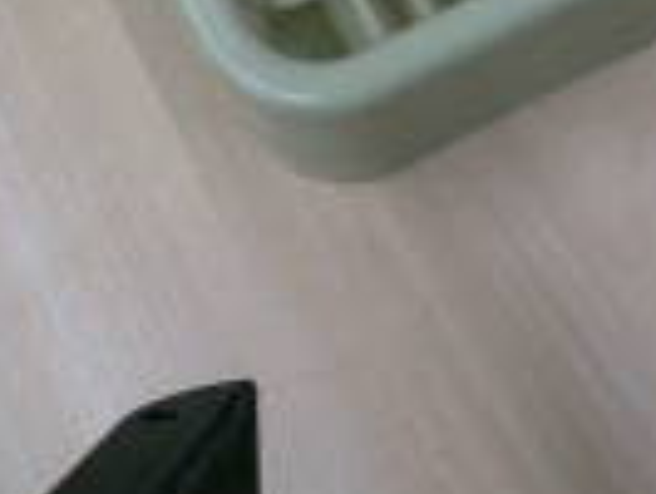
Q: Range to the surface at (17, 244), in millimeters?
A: 198
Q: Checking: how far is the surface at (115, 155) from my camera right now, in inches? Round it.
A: 8
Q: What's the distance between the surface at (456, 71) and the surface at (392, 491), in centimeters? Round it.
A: 7
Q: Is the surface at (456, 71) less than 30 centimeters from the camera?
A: Yes
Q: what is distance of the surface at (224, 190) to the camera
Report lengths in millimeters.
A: 193
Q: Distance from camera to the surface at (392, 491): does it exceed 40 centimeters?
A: No
